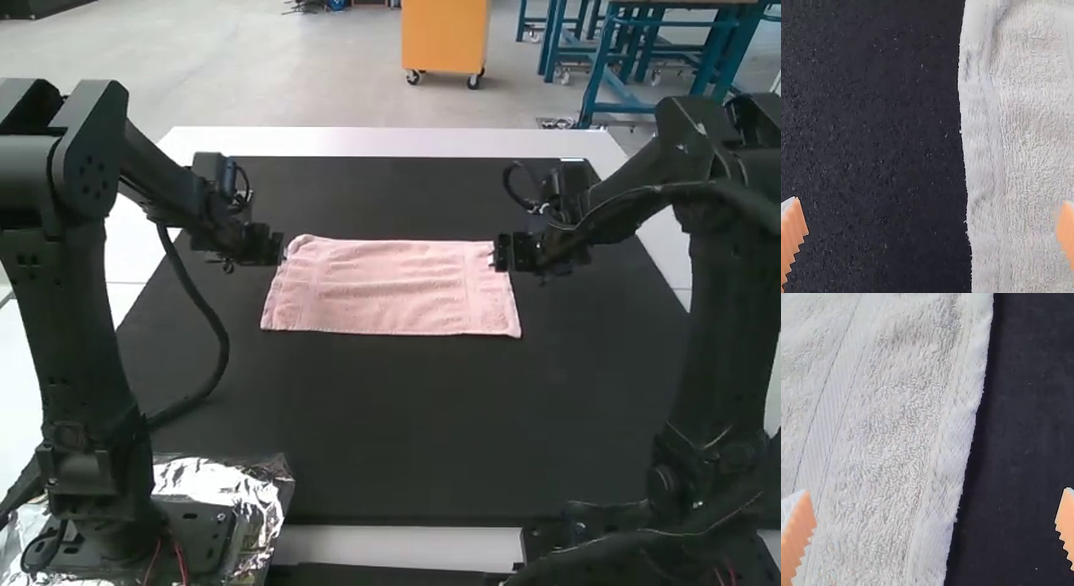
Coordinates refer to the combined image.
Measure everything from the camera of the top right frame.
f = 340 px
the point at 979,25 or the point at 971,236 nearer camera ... The point at 971,236.
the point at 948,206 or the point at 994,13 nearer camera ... The point at 948,206.
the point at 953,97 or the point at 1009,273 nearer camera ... The point at 1009,273.
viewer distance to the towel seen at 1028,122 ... 165 millimeters.
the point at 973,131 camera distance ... 162 millimeters.
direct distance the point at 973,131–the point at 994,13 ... 73 millimeters.
